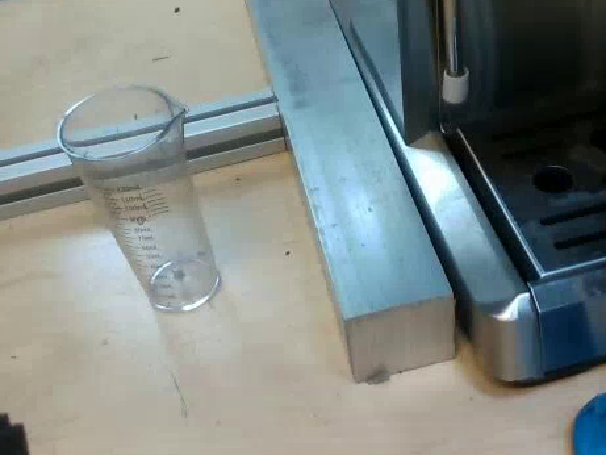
which one is more distant the spot at column 370, row 24 or the spot at column 585, row 454 The spot at column 370, row 24.
Quick sanity check: the spot at column 297, row 312 more than 98 cm out from the camera? Yes or no? No.
In this picture, how far from the camera is the spot at column 397, row 74? Approximately 42.0 cm.
